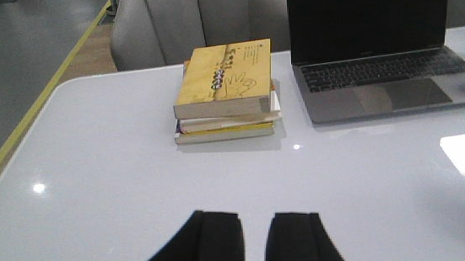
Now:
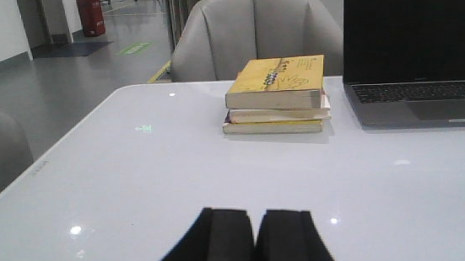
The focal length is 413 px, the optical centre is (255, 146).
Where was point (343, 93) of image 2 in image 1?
[292, 78]
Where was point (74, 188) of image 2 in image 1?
[31, 234]
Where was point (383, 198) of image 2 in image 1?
[334, 217]
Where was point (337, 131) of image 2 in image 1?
[288, 132]
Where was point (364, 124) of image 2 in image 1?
[314, 121]
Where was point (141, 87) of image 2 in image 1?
[83, 83]
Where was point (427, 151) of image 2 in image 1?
[373, 152]
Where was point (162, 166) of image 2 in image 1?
[118, 195]
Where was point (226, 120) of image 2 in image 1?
[177, 130]
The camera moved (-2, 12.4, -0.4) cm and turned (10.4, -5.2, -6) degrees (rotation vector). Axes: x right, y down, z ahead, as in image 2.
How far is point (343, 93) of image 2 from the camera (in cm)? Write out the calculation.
Same point in image 1: (292, 78)
Lens distortion: small
Without the rotation = (292, 78) rotated by (-10.4, 5.2, 6) degrees = (333, 159)
Parallax in y = 159 - 93 = 66 px
Pixels from centre = 159 - 146 = 13 px
Depth = (focal length · move down - pixels from centre · move ahead) / parallax = (413 · 12.4 - 13 · (-0.4)) / 66 = (5121.2 - (-5.2)) / 66 = 5126.4 / 66 = 77.7 cm
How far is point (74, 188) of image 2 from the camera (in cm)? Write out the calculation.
Same point in image 1: (31, 234)
Lens distortion: small
Without the rotation = (31, 234) rotated by (-10.4, 5.2, 6) degrees = (56, 287)
Parallax in y = 287 - 188 = 99 px
Pixels from centre = 287 - 146 = 141 px
Depth = (focal length · move down - pixels from centre · move ahead) / parallax = (413 · 12.4 - 141 · (-0.4)) / 99 = (5121.2 - (-56.4)) / 99 = 5177.6 / 99 = 52.3 cm
